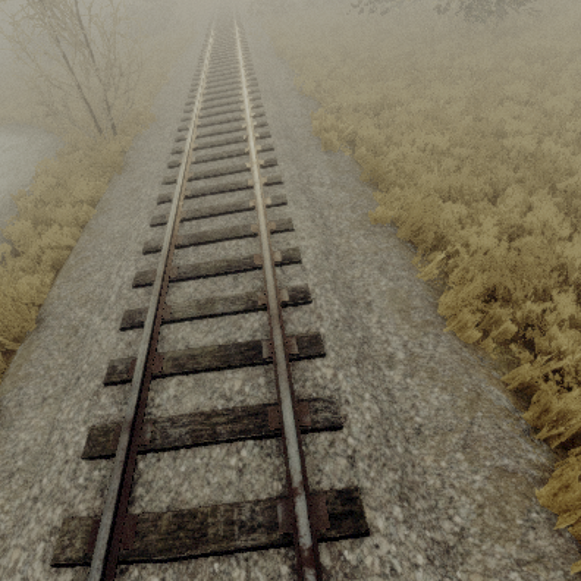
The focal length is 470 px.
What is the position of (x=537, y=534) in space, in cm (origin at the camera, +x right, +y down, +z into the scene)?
(180, 182, 363)

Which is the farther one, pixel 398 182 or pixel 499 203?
pixel 398 182

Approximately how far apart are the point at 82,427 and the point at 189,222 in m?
4.56

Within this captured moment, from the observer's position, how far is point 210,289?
6.47 metres

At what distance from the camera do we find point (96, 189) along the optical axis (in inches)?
429

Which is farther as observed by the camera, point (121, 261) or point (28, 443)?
point (121, 261)

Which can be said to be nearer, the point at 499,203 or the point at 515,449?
the point at 515,449

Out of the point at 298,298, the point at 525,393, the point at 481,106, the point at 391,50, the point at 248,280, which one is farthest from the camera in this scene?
the point at 391,50

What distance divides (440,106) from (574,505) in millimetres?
11666

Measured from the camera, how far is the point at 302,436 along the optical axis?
431cm

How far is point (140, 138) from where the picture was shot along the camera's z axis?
1385 centimetres

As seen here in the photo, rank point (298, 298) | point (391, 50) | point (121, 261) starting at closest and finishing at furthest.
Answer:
point (298, 298) → point (121, 261) → point (391, 50)

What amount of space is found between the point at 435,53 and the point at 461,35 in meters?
1.45

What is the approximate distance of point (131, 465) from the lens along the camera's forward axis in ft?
13.4

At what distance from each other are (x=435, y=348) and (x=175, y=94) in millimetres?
16304

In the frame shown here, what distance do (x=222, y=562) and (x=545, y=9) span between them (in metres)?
24.3

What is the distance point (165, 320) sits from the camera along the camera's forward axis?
5.88 metres

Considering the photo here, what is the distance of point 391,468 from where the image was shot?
13.2 feet

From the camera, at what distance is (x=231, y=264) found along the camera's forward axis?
6.85 meters

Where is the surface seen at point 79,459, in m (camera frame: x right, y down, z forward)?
(-2.04, 1.64, 4.26)

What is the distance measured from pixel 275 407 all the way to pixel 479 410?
6.29ft

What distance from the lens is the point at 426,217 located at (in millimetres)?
7423

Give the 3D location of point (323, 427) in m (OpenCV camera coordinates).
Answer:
(0.28, 1.26, 4.31)
